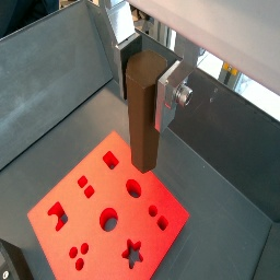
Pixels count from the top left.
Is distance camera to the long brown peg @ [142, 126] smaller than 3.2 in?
nope

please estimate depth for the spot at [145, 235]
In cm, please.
31.6 cm

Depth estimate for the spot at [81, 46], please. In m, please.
0.519 m

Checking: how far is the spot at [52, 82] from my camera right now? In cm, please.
48.8 cm

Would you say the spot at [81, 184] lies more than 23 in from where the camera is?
nope

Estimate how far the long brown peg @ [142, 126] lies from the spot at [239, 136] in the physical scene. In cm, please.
28.1 cm

